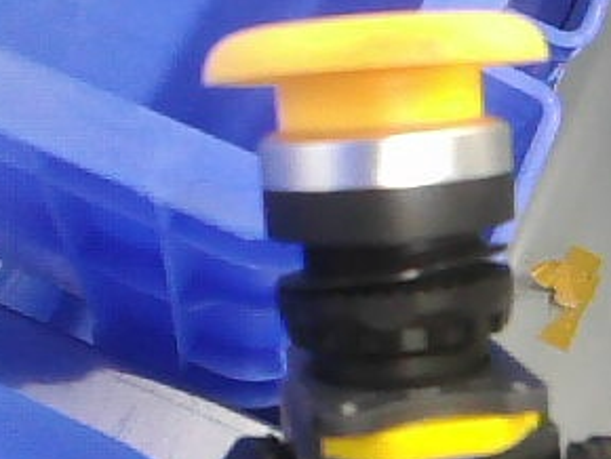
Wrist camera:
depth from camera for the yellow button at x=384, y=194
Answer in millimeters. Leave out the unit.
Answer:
101
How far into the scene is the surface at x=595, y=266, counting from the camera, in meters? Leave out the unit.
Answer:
1.258
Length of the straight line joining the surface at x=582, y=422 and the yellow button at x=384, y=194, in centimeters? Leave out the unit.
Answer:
115.2
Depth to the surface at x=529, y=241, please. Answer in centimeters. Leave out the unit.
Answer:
127.7
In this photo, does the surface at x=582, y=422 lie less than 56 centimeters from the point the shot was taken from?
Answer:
no
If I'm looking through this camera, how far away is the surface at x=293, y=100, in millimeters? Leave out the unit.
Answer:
106
